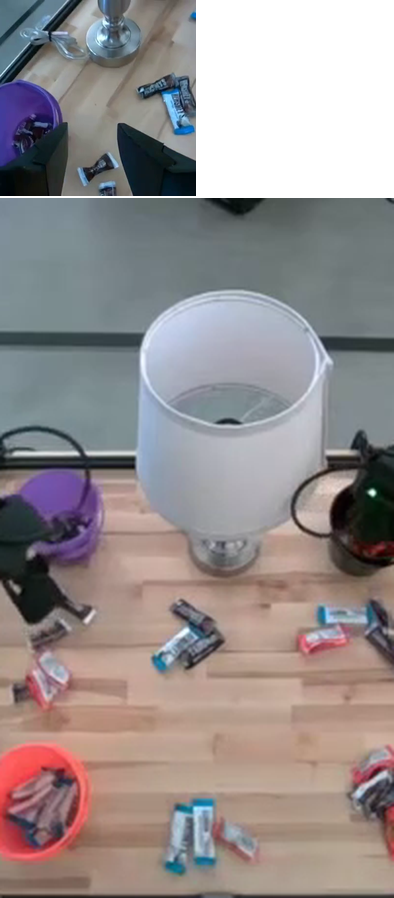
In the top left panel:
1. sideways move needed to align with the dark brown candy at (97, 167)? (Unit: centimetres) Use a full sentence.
The left-right offset of the dark brown candy at (97, 167) with respect to the end effector is 2.5 centimetres to the right.
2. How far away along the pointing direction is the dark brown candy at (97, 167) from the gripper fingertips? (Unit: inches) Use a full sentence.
The remaining forward travel before the fingers are even with the dark brown candy at (97, 167) is 6.2 inches.
